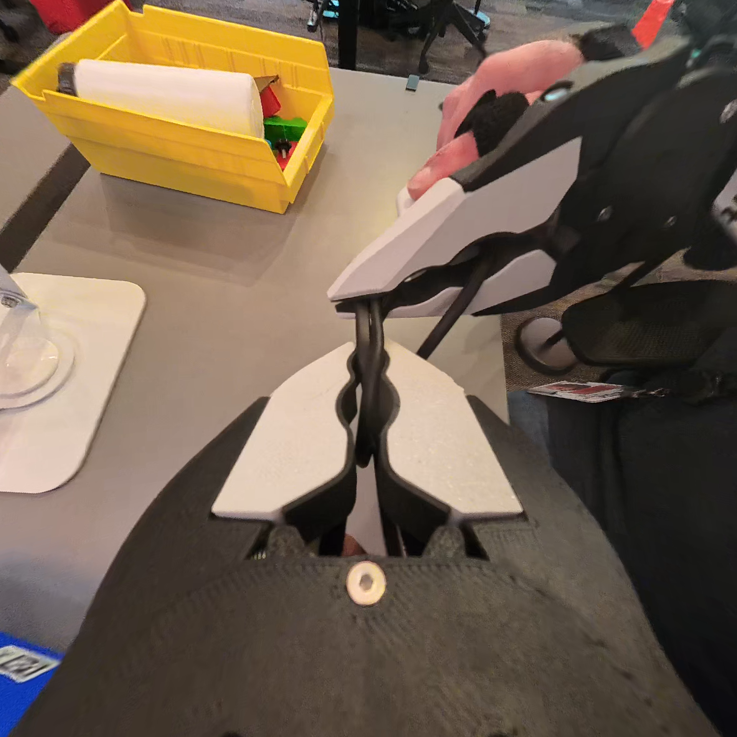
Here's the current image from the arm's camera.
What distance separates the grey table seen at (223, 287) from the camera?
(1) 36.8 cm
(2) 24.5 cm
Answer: 1
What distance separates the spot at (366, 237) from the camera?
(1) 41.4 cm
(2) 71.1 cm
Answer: 1
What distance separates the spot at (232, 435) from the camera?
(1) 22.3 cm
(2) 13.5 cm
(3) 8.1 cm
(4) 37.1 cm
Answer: 3
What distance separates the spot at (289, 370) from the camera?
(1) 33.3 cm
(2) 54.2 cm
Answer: 1
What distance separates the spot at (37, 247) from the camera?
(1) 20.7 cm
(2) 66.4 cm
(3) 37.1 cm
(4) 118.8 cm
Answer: 3
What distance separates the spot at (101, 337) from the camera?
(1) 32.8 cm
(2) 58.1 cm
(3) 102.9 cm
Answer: 1
